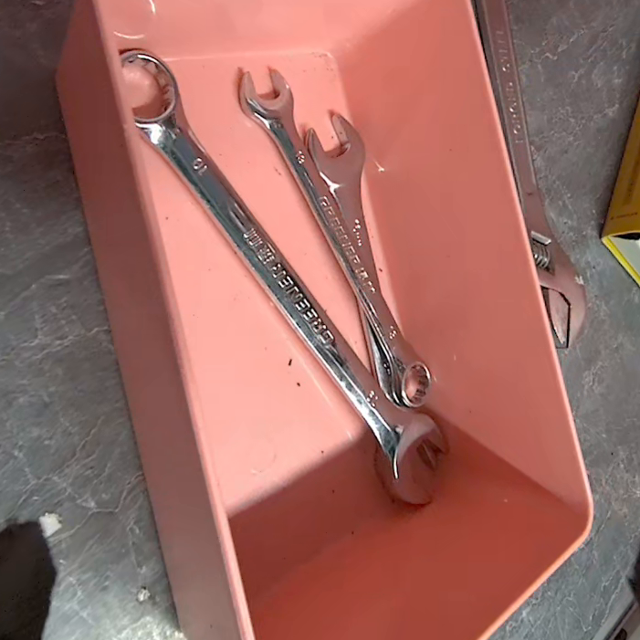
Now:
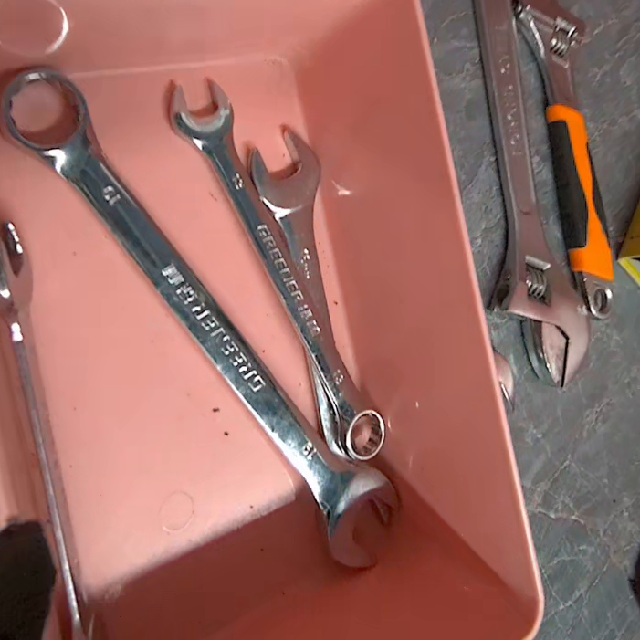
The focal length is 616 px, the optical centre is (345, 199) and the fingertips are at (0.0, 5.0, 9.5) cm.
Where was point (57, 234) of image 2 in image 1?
[151, 200]
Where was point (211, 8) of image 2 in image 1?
[277, 3]
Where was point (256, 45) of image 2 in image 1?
[307, 39]
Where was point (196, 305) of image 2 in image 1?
[273, 265]
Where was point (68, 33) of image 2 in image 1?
[156, 21]
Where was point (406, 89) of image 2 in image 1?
[456, 72]
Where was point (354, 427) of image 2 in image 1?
[406, 378]
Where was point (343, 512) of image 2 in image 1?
[402, 454]
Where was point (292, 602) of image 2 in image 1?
[361, 539]
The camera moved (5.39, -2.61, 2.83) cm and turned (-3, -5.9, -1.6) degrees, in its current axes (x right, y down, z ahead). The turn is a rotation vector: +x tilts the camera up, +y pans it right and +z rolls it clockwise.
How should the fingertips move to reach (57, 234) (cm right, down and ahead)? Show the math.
Same point in image 1: (151, 200)
Lens distortion: small
With the camera's turn undone = (151, 200) rotated by (3, 5.9, 1.6) degrees = (219, 164)
Shift in x = 219 - 57 = 162 px
Pixels from centre = 219 - 345 = -126 px
Depth = (focal length * move right - pixels from centre * move ahead) / shift = (616 * 5.39 - (-126) * 2.83) / 162 = (3320.24 - (-356.58)) / 162 = 3676.82 / 162 = 22.7 cm
Right of the camera = (x - centre x) * depth / focal length = (57 - 345) * 22.7 / 616 = -10.6 cm
Down from the camera = (y - centre y) * depth / focal length = (234 - 199) * 22.7 / 616 = 1.3 cm
From the fingertips = (right, down, depth) - fingertips = (-10.6, 1.3, 22.7) - (0.0, 5.0, 9.5) = (-10.6, -3.7, 13.2) cm
Between the fingers? no
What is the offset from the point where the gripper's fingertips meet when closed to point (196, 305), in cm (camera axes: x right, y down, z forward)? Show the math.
Same point in image 1: (273, 265)
Lens distortion: small
With the camera's turn undone = (273, 265) rotated by (3, 5.9, 1.6) degrees = (336, 231)
Shift in x = 336 - 196 = 140 px
Pixels from centre = 336 - 345 = -9 px
Depth = (focal length * move right - pixels from centre * move ahead) / shift = (616 * 5.39 - (-9) * 2.83) / 140 = (3320.24 - (-25.47)) / 140 = 3345.71 / 140 = 23.9 cm
Right of the camera: about -5.8 cm
Down from the camera: about 3.8 cm
From the fingertips = (right, down, depth) - fingertips = (-5.8, 3.8, 23.9) - (0.0, 5.0, 9.5) = (-5.8, -1.2, 14.4) cm
Between the fingers? no
